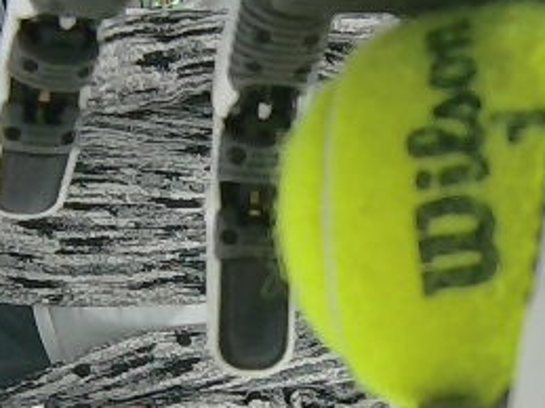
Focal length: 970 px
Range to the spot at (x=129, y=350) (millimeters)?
1059 mm
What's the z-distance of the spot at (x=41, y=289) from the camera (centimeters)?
104.4 cm
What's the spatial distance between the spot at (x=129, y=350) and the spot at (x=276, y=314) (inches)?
34.7 in
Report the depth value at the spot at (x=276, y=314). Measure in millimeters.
203 mm
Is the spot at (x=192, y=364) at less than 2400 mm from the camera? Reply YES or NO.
YES
